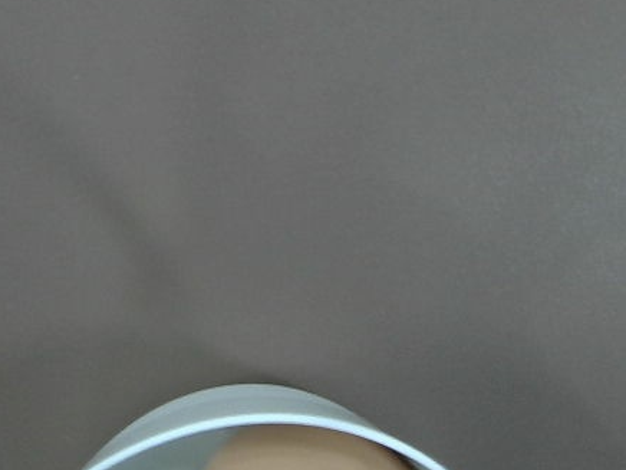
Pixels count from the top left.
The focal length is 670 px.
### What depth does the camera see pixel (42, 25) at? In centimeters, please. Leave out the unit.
15.2

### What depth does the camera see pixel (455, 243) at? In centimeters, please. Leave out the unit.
17.8

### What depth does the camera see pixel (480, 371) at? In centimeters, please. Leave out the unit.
18.5

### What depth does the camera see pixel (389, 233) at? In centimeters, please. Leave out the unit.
17.5

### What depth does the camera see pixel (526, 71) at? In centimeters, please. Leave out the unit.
17.5

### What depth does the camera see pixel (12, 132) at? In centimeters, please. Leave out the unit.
15.4

